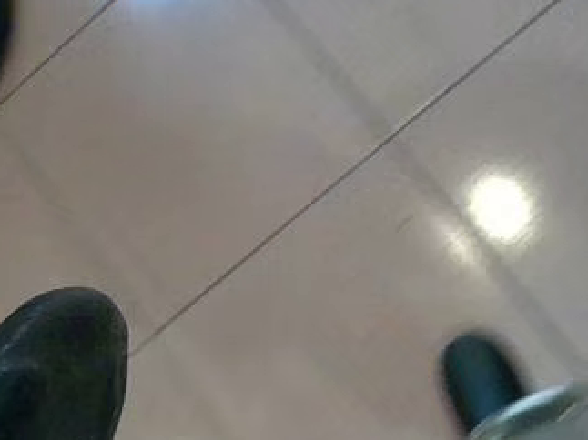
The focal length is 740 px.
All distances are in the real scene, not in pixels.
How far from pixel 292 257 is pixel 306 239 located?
22 mm

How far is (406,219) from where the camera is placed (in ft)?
2.262

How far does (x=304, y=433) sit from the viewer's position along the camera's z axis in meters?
0.689

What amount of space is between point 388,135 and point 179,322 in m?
0.272

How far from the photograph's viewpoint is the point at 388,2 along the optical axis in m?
0.721

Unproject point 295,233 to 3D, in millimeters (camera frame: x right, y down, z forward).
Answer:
(3, 14, 716)

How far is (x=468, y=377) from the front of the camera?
0.636 m

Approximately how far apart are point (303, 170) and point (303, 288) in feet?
0.372

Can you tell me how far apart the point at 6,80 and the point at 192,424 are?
433 millimetres

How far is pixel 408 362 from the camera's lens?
67.3cm

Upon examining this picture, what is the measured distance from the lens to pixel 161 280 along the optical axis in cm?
74.7

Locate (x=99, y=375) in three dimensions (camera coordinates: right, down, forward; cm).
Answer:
(-2.4, 1.9, 9.0)

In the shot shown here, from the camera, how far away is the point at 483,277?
66.5 cm

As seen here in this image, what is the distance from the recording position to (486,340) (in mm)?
654

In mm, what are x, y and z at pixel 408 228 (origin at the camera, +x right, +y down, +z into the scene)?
(107, 8, 688)

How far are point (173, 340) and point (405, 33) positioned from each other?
369 mm

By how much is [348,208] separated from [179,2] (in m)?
0.279

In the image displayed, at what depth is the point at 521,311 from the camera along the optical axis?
0.653 meters
